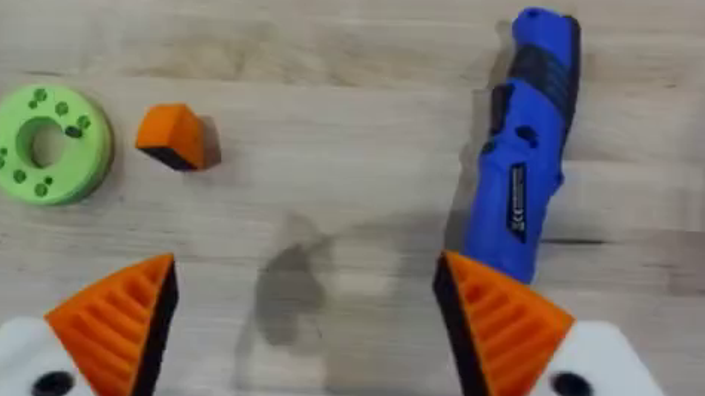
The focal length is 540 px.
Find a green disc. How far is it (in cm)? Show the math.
Position in the image: (43, 106)
Edge pixels: (47, 85), (47, 203)
Span in the image = 203 - 85 = 118 px
Real span: about 8.6 cm
Depth = focal length * real span / span in the image = 540 * 8.6 / 118 = 39.4 cm
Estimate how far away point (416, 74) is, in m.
0.395
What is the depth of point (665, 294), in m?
0.379
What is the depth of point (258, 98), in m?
0.402
